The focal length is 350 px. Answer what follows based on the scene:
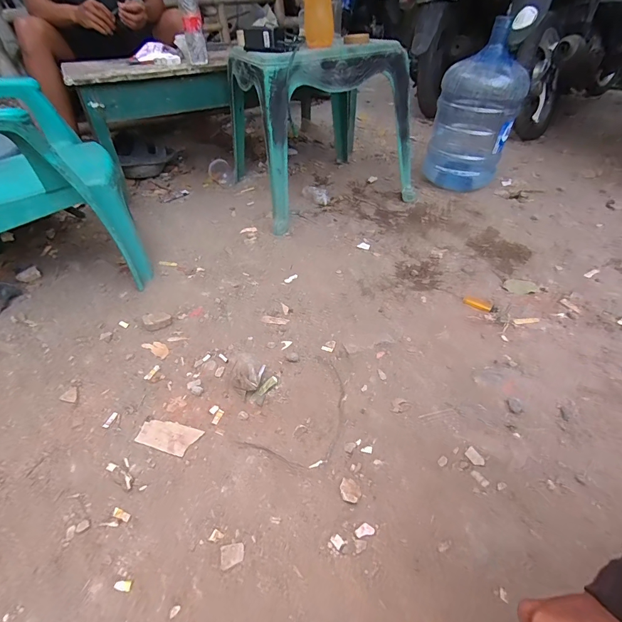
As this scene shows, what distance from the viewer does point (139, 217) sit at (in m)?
1.20

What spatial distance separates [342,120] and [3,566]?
1.53 meters

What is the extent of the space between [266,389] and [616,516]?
21.98 inches

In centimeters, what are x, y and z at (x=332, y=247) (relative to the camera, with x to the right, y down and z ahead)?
(6.3, -18.4, 102.7)

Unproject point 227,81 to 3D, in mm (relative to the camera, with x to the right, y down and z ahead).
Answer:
(-273, -754, 1155)

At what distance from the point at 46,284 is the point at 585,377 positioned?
1259 mm

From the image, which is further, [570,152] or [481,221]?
[570,152]

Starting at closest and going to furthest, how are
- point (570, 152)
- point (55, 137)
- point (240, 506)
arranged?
point (240, 506) → point (55, 137) → point (570, 152)

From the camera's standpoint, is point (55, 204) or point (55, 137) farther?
point (55, 137)

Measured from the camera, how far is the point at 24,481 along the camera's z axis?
547 mm

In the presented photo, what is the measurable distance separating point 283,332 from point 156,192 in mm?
920

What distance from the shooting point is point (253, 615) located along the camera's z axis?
42.7 centimetres

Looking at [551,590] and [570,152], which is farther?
[570,152]

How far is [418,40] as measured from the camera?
5.609ft

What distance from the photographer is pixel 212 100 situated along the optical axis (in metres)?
1.21

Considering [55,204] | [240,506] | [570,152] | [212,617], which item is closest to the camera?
[212,617]

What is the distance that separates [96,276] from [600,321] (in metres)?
1.23

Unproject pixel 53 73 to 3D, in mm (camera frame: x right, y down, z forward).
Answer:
(-926, -854, 1263)

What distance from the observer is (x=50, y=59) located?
1.24m

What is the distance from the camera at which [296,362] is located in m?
0.72

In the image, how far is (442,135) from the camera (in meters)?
1.19

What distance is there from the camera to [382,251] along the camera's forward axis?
101.3cm

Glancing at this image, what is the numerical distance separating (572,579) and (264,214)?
3.668 ft
